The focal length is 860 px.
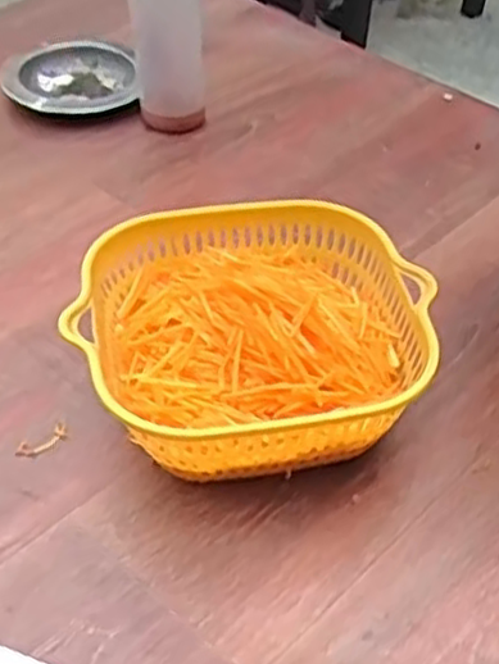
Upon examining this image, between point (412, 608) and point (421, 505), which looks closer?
point (412, 608)

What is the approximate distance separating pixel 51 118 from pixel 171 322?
0.32m

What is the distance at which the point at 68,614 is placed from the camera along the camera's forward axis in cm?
38.7

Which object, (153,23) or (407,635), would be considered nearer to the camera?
(407,635)

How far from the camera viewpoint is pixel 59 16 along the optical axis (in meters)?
0.84

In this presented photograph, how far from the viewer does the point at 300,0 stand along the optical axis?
8.517 feet

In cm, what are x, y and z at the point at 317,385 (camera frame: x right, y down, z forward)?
(3.4, 2.6, 42.1)

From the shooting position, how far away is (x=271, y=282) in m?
0.44

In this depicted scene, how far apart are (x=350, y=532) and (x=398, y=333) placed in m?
0.11

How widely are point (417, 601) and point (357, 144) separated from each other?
1.330 feet

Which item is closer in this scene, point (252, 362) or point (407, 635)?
point (407, 635)

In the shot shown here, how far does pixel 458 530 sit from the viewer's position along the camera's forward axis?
16.47 inches

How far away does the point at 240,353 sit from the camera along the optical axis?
1.420 ft

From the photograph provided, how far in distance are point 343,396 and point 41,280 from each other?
0.23 meters

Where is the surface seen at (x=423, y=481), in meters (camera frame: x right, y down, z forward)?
(0.091, 0.078, 0.439)

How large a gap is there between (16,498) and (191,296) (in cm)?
13.8

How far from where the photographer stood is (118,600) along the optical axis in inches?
15.45

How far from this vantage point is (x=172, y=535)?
0.42 m

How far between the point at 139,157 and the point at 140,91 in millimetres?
56

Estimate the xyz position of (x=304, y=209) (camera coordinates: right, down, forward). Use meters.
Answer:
(0.032, -0.068, 0.498)

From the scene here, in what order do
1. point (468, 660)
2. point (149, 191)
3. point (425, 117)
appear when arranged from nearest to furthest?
point (468, 660) → point (149, 191) → point (425, 117)

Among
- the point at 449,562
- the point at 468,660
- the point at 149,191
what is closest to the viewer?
the point at 468,660

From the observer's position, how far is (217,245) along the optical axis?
1.644ft
